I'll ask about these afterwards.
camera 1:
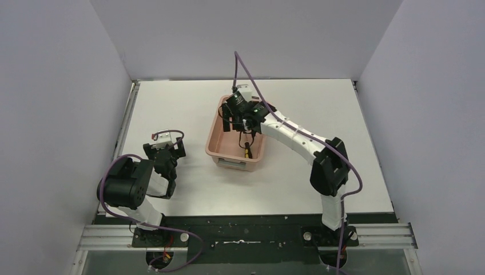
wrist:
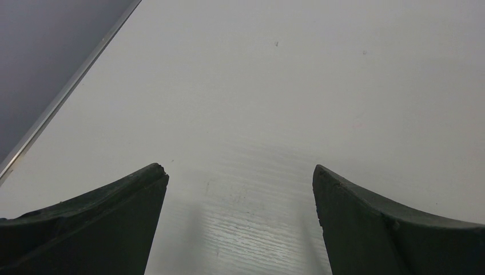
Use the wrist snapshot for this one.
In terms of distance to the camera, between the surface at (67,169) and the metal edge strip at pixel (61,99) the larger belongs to the metal edge strip at pixel (61,99).
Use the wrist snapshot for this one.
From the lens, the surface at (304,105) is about 22.8 cm away.
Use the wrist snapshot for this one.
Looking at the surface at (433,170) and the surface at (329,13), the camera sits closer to the surface at (433,170).
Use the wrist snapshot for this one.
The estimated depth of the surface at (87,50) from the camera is 31.9 cm.
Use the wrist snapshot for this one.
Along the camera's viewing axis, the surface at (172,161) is 20.9 cm out.
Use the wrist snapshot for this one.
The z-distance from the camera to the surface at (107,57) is 28.0 cm.
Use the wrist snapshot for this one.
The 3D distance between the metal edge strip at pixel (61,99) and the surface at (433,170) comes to 35.1 cm.
